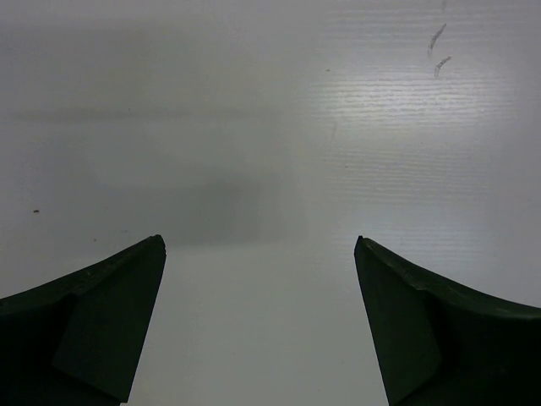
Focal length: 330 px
<question>Determine the distance from the surface at x=452, y=17 to the surface at x=118, y=112. No need to be exact.</question>
<answer>Around 228 millimeters</answer>
<question>What depth would a depth sensor at the camera report for the surface at x=75, y=186? No need to be exact.</question>
<answer>Around 240 millimeters</answer>
<question>Looking at this photo, what's the depth of the surface at x=118, y=112? No need to be exact.</question>
<answer>Around 224 millimeters</answer>
